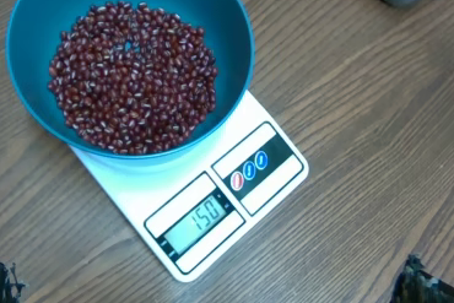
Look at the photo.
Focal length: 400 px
1. Which way to the white scale seen at (194,196) from the tool tip, left or right?
left
2. how far forward along the gripper's pointing direction is the white scale seen at (194,196) relative to the finger tips
Give it in cm. No need to be exact. Digits only.
21
